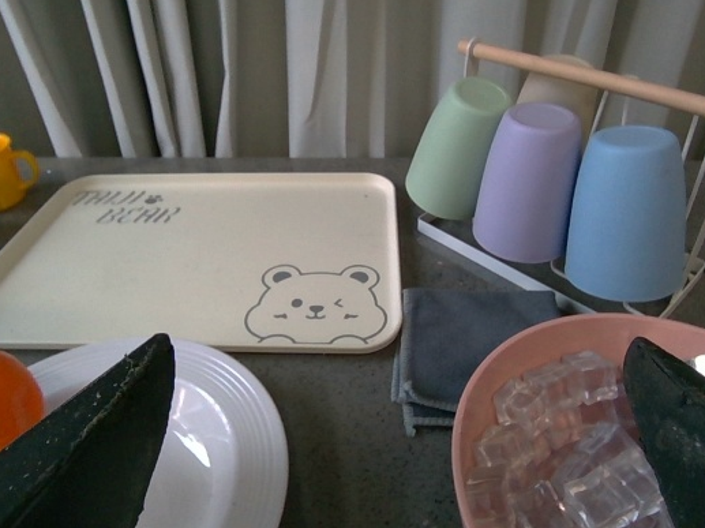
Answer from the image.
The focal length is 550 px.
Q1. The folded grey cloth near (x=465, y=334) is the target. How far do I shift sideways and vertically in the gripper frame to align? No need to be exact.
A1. Move the gripper 7 centimeters right and 20 centimeters down.

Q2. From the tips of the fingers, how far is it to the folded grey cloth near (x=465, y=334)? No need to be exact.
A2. 32 centimeters away.

